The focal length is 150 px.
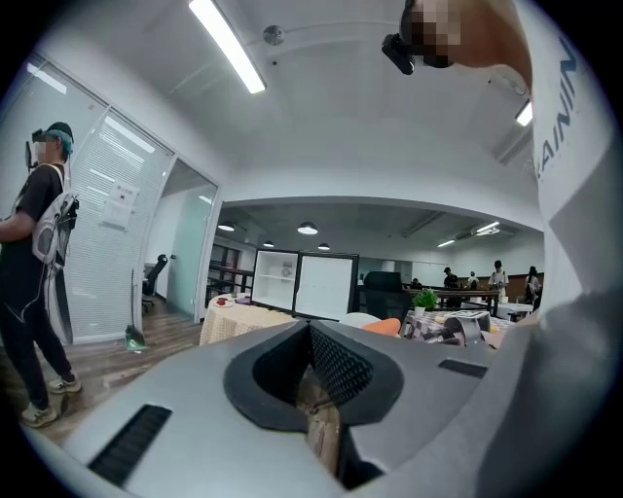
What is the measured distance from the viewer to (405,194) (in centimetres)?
161.4

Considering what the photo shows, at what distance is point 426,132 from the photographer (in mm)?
1549

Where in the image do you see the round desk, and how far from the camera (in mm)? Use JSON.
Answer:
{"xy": [239, 318], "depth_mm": 774}

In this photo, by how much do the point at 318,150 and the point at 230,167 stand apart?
5.230 ft

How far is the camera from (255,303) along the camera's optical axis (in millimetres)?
1072

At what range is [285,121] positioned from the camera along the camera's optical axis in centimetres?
204.8

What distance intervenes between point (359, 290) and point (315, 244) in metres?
3.161

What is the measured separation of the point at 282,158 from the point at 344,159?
0.988 metres

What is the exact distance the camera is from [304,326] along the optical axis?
0.097 meters

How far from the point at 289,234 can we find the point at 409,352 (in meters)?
4.509

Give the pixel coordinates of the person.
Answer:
[34,262]

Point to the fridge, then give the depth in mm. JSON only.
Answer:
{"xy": [276, 283], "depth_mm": 1251}

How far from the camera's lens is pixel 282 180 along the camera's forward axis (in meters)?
2.074

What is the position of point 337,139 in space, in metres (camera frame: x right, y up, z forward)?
(0.414, 1.683, 1.936)

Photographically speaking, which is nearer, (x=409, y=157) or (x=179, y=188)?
(x=409, y=157)

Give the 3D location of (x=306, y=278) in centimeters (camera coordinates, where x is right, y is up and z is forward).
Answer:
(-2.7, -19.2, 92.9)

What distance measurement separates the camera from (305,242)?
4367 millimetres

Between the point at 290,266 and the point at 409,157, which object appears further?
the point at 409,157

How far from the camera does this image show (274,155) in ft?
7.229

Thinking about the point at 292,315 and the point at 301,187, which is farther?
the point at 301,187
